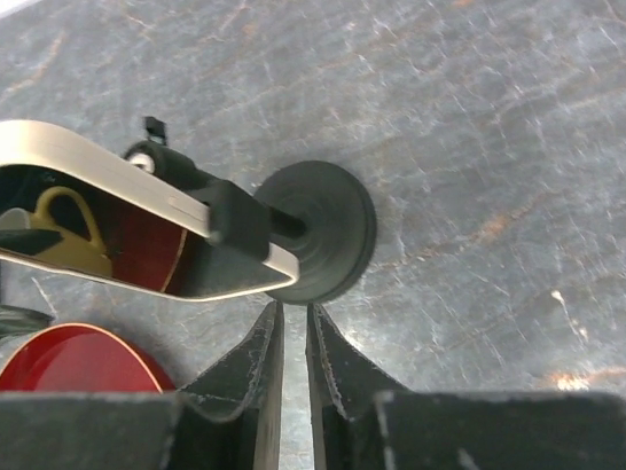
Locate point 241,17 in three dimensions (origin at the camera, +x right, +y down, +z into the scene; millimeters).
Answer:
(-68, -205, 426)

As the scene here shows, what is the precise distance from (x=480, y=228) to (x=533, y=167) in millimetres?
50

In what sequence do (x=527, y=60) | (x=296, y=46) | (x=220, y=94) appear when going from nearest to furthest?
1. (x=527, y=60)
2. (x=296, y=46)
3. (x=220, y=94)

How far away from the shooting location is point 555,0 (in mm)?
304

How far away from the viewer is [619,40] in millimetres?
282

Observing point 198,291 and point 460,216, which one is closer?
point 198,291

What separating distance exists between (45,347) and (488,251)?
0.435 metres

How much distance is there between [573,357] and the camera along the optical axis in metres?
0.262

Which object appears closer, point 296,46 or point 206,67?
point 296,46

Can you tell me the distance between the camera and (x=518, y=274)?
0.929ft

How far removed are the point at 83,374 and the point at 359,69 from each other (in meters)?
0.384

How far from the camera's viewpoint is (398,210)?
32.5cm

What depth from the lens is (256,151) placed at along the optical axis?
1.283 feet

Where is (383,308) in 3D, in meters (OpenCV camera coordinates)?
(0.050, 0.052, 0.317)

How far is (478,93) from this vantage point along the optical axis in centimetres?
31.5

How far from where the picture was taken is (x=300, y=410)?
330mm

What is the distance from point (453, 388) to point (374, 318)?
69 millimetres

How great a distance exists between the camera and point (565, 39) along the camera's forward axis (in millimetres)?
296

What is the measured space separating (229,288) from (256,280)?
0.065ft

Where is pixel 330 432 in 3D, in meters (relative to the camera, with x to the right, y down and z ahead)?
(0.002, 0.028, 0.062)

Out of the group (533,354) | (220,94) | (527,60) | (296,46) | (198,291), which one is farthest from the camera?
(220,94)

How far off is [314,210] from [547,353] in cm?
17.9
